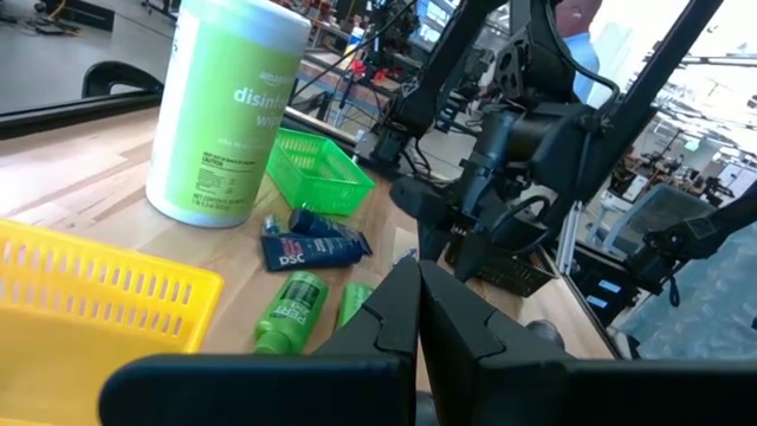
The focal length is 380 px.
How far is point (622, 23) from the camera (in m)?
3.227
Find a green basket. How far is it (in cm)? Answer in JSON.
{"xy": [322, 181], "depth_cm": 48.0}
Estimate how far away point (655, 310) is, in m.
2.694
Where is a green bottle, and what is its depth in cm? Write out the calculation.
Location: (290, 317)
Endpoints: (269, 306), (312, 327)
Apparent size = √((312 - 269)² + (327 - 306)²) = 48 px
Physical size ≈ 3.8 cm
Distance = focal length · physical size / apparent size = 380 · 3.8 / 48 = 30.1 cm
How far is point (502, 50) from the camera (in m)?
0.415
